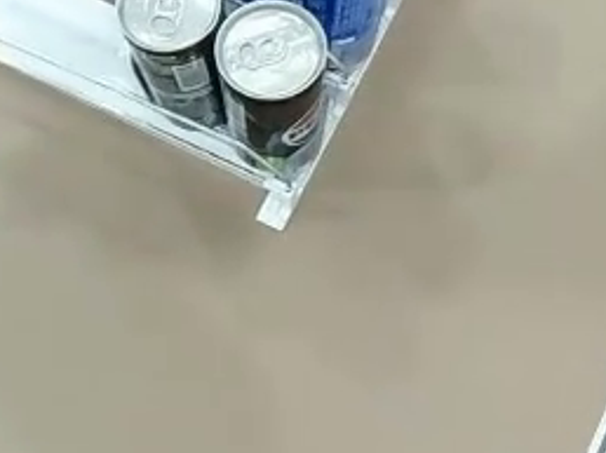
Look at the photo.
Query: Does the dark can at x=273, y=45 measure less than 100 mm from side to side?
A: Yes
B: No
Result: A
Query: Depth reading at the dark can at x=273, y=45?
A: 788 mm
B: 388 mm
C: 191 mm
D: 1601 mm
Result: B
